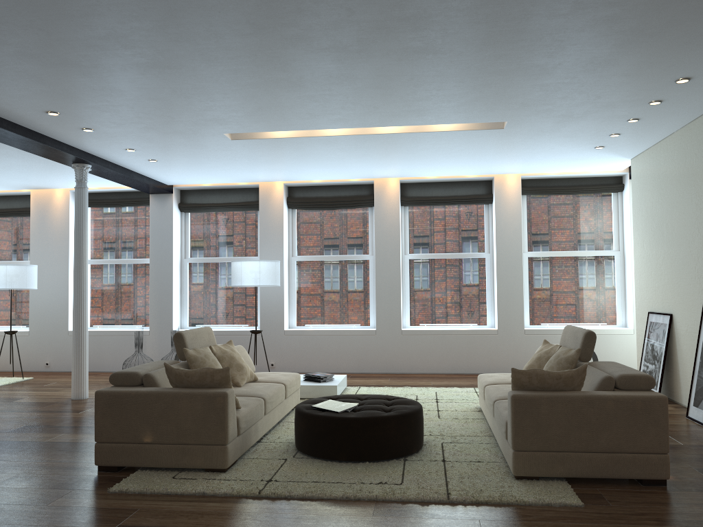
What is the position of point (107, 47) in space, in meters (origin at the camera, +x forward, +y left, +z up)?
(4.22, 1.69, 1.50)

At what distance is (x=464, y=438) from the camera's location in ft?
17.0

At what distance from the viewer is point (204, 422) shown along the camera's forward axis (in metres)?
4.31

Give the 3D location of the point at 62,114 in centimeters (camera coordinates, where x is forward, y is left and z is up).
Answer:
(581, 275, 142)

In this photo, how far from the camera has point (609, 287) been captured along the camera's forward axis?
30.7ft

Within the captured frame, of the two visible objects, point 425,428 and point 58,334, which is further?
point 58,334

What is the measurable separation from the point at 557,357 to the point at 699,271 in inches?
90.3

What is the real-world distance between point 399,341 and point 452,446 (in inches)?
174

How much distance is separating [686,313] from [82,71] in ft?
20.5

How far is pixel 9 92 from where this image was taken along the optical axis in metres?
5.16

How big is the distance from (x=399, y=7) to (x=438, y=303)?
645 centimetres

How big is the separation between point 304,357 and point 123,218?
13.0 ft

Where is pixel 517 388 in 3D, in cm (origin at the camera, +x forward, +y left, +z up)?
(422, -115, -86)

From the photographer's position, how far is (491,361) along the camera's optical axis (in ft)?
30.1

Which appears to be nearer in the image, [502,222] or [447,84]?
[447,84]

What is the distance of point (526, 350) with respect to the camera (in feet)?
30.0

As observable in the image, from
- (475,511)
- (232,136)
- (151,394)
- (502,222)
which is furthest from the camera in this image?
(502,222)

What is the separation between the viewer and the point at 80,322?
7.46 metres

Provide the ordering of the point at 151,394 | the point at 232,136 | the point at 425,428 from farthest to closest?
the point at 232,136
the point at 425,428
the point at 151,394

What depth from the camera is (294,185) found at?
32.4ft

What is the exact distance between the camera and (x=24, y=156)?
7570 millimetres

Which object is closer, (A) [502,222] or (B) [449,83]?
(B) [449,83]

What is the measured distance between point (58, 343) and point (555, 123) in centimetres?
833
